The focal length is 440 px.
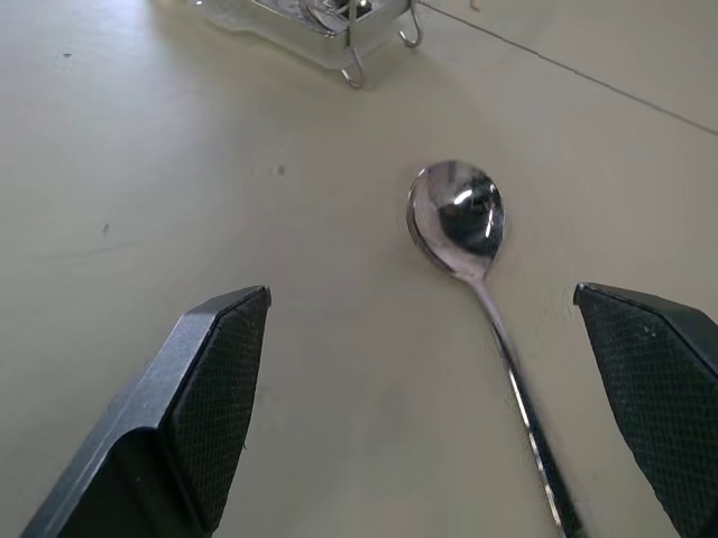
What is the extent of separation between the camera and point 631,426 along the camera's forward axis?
8.1cm

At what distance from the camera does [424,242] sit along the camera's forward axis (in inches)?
7.39

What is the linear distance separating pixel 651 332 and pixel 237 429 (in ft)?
0.25

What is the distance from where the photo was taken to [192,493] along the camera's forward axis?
0.209 feet

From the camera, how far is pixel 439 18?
308 millimetres

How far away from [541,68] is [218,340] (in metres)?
0.29

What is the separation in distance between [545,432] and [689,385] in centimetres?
9.3

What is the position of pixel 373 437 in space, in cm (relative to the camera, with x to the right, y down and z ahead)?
(0.6, 5.4, 14.1)

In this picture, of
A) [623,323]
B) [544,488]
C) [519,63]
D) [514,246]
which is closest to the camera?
[623,323]

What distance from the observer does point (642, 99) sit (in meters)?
0.28

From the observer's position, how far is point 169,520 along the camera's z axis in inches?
2.43

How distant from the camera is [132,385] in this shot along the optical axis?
2.55 inches

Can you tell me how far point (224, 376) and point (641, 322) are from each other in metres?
0.07

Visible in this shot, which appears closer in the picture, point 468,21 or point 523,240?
point 523,240

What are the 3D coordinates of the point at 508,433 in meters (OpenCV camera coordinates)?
(0.053, 0.056, 0.151)

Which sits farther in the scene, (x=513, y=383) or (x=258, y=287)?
(x=513, y=383)

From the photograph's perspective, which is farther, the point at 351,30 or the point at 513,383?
the point at 351,30

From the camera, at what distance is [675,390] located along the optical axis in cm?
7.0

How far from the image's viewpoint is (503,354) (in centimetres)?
16.5

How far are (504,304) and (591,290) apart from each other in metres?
0.08

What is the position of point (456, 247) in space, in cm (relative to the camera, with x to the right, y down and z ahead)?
(4.3, -0.9, 18.7)

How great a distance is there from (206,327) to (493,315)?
12.8 cm

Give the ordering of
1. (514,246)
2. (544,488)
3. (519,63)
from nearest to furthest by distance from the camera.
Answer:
(544,488), (514,246), (519,63)
